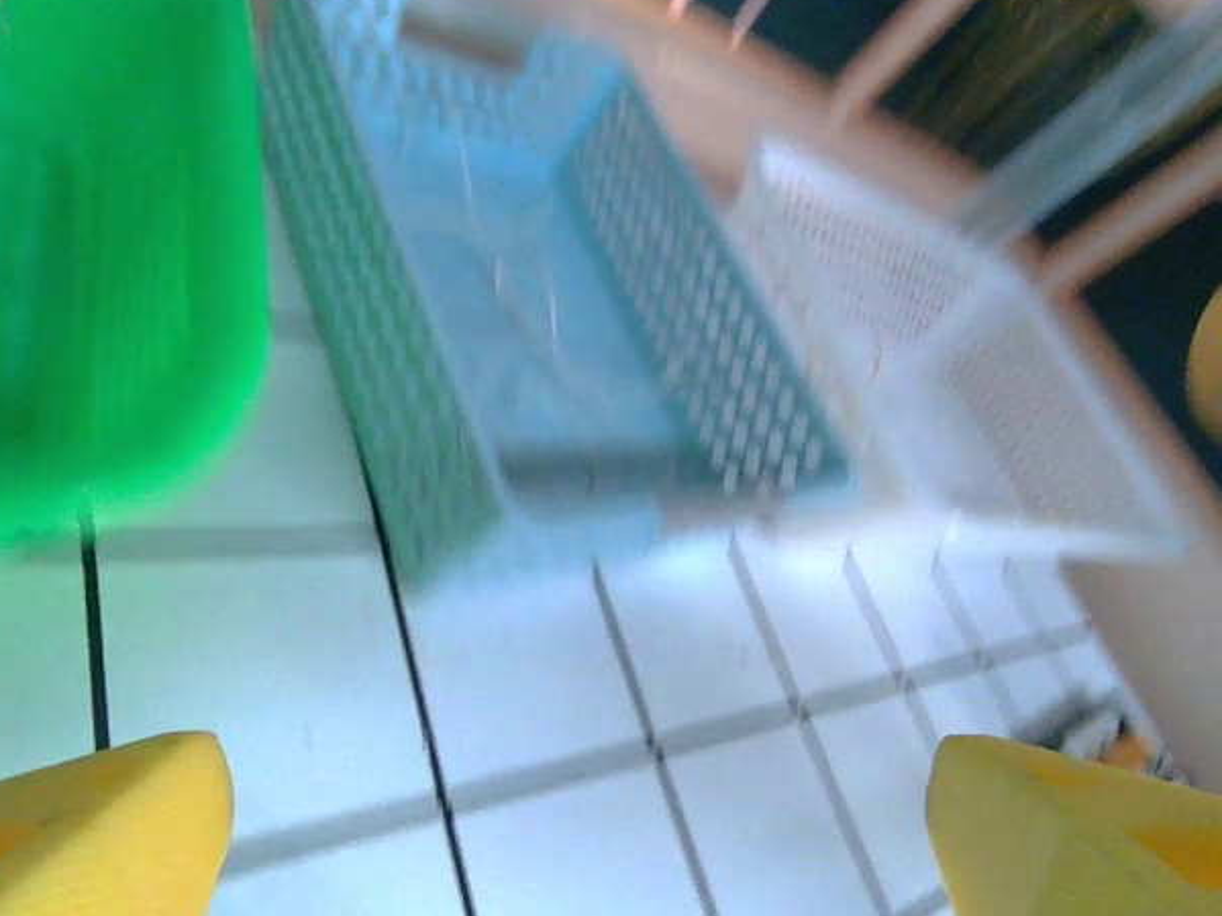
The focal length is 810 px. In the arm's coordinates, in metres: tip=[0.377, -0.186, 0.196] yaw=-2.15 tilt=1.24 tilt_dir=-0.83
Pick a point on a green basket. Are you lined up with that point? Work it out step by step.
Green basket: pixel (90, 200)
Where the gripper would land if it went straight down: below the image
Offset right in the image ~ -0.110 m
Offset up in the image ~ 0.239 m
Image right, in the arm's axes = (cos(yaw), sin(yaw)) = (cos(-2.15), sin(-2.15)) = (-0.547, -0.837)
Image up, in the arm's axes = (-sin(yaw), cos(yaw)) = (0.837, -0.547)
Move = offset right * image right + offset up * image up = -0.110 * (-0.547, -0.837) + 0.239 * (0.837, -0.547) = (0.260, -0.039) m
Goal = tip + move = (0.377, -0.186) + (0.260, -0.039) = (0.637, -0.225) m
Length of the move = sqrt(0.260**2 + (-0.039)**2) = 0.263 m
Lined up (within 0.02 m)? 0.263 >= 0.02, so no
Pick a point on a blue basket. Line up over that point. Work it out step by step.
Blue basket: pixel (566, 372)
Where the gripper would land if it went straight down: below the image
Offset right in the image ~ 0.108 m
Offset up in the image ~ 0.279 m
Image right, in the arm's axes = (cos(yaw), sin(yaw)) = (cos(-2.15), sin(-2.15)) = (-0.547, -0.837)
Image up, in the arm's axes = (-sin(yaw), cos(yaw)) = (0.837, -0.547)
Move = offset right * image right + offset up * image up = 0.108 * (-0.547, -0.837) + 0.279 * (0.837, -0.547) = (0.174, -0.243) m
Goal = tip + move = (0.377, -0.186) + (0.174, -0.243) = (0.551, -0.429) m
Length of the move = sqrt(0.174**2 + (-0.243)**2) = 0.299 m
Lined up before the move (within 0.02 m)? 0.299 >= 0.02, so no
